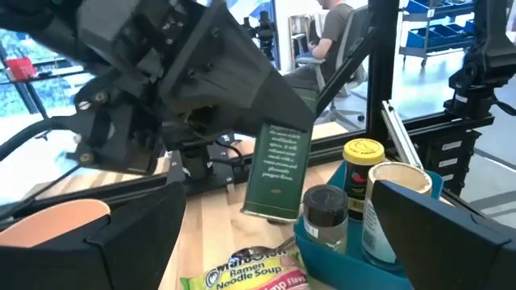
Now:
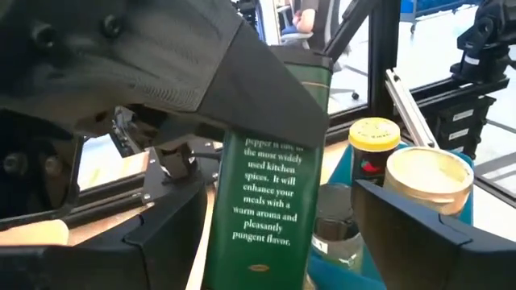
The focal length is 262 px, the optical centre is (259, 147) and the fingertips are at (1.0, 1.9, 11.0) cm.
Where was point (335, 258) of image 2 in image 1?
[324, 242]
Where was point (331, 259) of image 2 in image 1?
[320, 243]
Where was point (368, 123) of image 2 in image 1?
[359, 142]
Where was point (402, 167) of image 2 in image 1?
[379, 175]
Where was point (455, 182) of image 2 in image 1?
[417, 188]
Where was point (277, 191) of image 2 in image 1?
[286, 152]
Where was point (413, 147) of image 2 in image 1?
[390, 162]
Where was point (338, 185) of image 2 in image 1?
[333, 188]
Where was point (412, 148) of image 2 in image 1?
[390, 163]
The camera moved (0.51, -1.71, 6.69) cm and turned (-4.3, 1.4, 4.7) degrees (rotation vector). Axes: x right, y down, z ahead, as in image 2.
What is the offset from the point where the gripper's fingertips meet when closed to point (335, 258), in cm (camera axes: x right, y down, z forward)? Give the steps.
Match in image 1: (324, 242)
Lens distortion: small
Without the rotation = (324, 242) rotated by (4.3, -1.4, -4.7) degrees = (322, 215)
Disparity in y = 215 - 258 = -43 px
Pixels from centre = 215 - 147 = 68 px
Depth = (focal length × move down - pixels from centre × move ahead) / disparity = (262 × (-1.71) - 68 × 6.69) / (-43) = (-448.02 - 454.92) / (-43) = -902.94 / (-43) = 21.0 cm
Right of the camera = (x - centre x) × depth / focal length = (335 - 259) × 21.0 / 262 = 6.1 cm
Down from the camera = (y - centre y) × depth / focal length = (258 - 147) × 21.0 / 262 = 8.9 cm
Offset = (right, down, depth) - fingertips = (6.1, 8.9, 21.0) - (1.0, 1.9, 11.0) = (5.1, 7.0, 10.0) cm
If I closed now, would that point be between the fingertips? no
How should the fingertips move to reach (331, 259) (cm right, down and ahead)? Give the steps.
Match in image 1: (320, 243)
Lens distortion: small
Without the rotation = (320, 243) rotated by (4.3, -1.4, -4.7) degrees = (319, 216)
Disparity in y = 216 - 259 = -43 px
Pixels from centre = 216 - 147 = 69 px
Depth = (focal length × move down - pixels from centre × move ahead) / disparity = (262 × (-1.71) - 69 × 6.69) / (-43) = (-448.02 - 461.61) / (-43) = -909.63 / (-43) = 21.2 cm
Right of the camera ≈ 5.9 cm
Down from the camera ≈ 9.2 cm
Offset = (right, down, depth) - fingertips = (5.9, 9.2, 21.2) - (1.0, 1.9, 11.0) = (4.9, 7.3, 10.2) cm
If I closed now, would that point be between the fingertips? no
